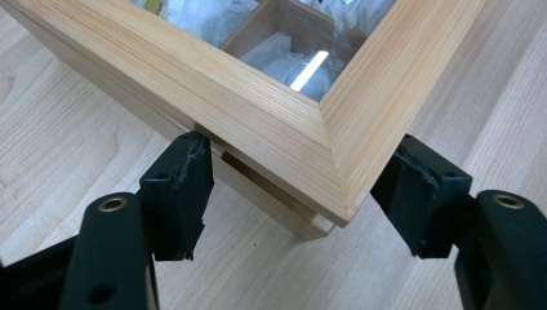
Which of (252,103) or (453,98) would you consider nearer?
(252,103)

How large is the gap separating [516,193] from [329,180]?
16.8 centimetres

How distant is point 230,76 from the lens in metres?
0.091

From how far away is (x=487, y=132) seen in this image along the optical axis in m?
0.188

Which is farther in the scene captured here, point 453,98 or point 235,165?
point 453,98

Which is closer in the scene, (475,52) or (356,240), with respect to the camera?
(356,240)

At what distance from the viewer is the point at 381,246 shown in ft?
0.540

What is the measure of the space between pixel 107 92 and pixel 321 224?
17.8cm

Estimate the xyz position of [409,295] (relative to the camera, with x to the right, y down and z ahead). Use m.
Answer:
(0.076, 0.078, 0.156)

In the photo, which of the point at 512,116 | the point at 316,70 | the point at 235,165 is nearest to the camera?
the point at 235,165

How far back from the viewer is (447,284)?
15.7cm

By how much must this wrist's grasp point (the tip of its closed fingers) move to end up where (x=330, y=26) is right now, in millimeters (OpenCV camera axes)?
(16, -61, 16)

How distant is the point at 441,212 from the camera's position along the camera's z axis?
0.075 m

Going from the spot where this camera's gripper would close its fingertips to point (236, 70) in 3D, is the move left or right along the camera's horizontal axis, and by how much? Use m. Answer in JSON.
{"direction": "left", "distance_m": 0.022}

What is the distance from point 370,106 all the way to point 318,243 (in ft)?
0.347

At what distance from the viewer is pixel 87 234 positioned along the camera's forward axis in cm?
6.0

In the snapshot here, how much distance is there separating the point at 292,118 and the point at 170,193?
0.132ft

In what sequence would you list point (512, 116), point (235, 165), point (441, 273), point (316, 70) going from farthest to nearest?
point (512, 116), point (441, 273), point (316, 70), point (235, 165)

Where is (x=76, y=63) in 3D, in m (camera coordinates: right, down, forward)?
(-0.125, -0.058, 0.176)

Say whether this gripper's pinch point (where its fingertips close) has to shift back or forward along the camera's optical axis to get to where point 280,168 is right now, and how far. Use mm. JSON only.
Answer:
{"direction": "back", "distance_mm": 32}

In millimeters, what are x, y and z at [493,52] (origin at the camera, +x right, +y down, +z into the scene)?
(165, -77, 208)

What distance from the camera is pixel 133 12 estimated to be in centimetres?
10.3

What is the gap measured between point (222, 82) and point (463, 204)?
7.8 centimetres

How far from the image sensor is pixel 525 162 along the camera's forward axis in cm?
18.1

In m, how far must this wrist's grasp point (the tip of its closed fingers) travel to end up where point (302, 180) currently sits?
0.034

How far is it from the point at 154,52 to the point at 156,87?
0.014m

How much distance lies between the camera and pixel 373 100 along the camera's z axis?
0.084 m
